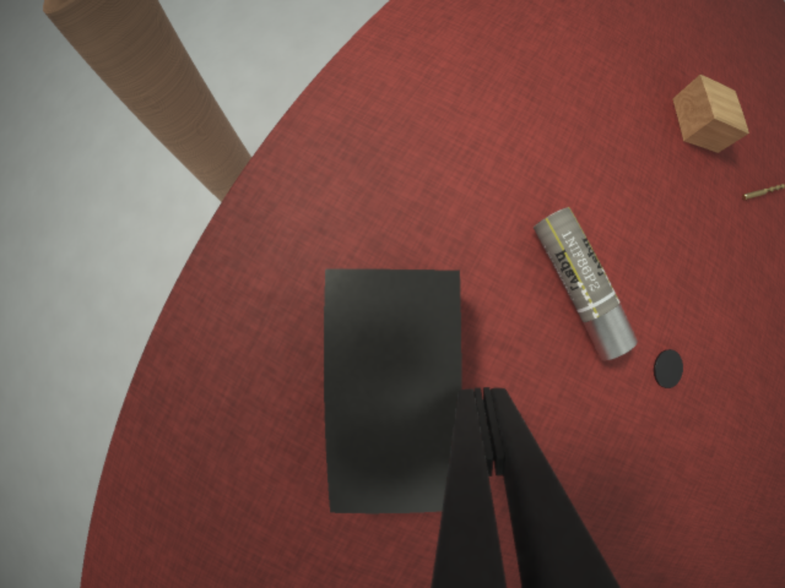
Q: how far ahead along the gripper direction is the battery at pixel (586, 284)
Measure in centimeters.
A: Approx. 3.7 cm.
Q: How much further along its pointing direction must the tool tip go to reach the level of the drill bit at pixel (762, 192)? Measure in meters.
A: Looks like 0.097 m.
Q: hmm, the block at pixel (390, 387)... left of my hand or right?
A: Easy: left.
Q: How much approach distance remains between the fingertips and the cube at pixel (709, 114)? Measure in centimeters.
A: 7.6 cm from the fingertips.
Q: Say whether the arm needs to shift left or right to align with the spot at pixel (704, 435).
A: Easy: right.
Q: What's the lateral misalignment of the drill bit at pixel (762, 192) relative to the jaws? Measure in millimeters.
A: Should be 202 mm right.
